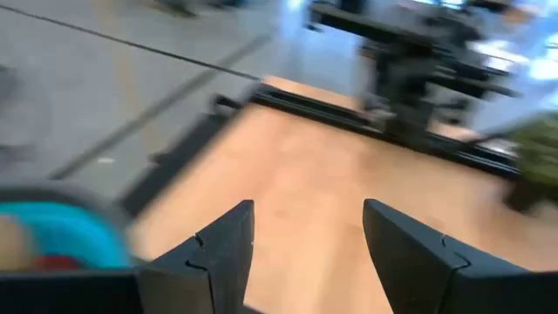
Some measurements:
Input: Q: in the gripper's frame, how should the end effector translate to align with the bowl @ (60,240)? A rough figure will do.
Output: Approximately 18 cm left and 8 cm down.
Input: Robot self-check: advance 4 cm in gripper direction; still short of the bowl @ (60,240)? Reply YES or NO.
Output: YES
